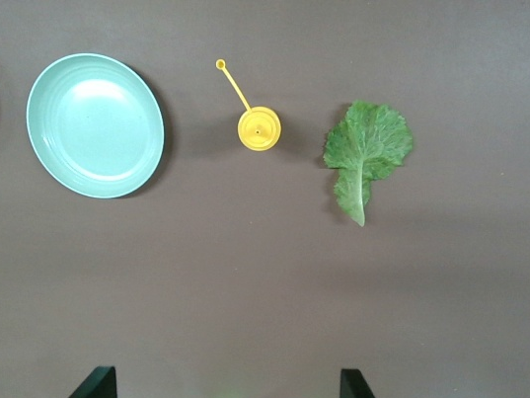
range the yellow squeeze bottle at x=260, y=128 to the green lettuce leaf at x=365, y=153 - 20.0 centimetres
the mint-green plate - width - 20.4 centimetres
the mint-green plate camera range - 56.4 centimetres
